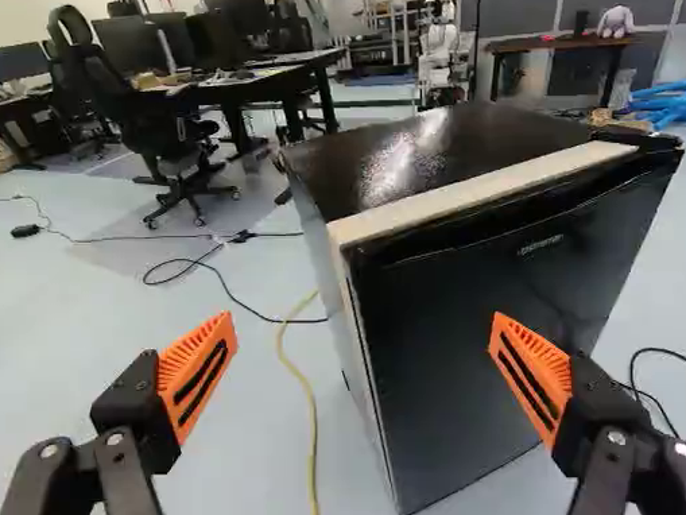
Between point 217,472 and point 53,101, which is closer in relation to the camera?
point 217,472

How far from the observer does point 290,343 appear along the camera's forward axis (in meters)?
1.232

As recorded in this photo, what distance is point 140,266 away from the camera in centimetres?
186.3

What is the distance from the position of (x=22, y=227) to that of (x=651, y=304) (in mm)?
3782

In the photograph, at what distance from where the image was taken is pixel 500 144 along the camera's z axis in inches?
18.12

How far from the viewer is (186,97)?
1591 millimetres

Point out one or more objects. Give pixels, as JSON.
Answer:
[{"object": "fridge", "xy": [497, 308]}]

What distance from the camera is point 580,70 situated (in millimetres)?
2567

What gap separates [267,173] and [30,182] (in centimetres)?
300.7

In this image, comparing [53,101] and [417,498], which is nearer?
[417,498]

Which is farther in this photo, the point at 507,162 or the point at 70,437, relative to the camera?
the point at 70,437

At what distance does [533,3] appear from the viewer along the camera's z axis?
261.9 cm

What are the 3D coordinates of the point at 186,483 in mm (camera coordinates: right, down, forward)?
(-426, 618, 907)

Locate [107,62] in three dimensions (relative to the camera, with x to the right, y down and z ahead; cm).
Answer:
(-112.4, -93.1, 157.3)

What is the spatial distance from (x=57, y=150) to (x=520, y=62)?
588.3 centimetres

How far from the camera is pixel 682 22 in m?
2.221

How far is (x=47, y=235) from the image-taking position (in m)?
2.436

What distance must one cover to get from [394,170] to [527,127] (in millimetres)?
251
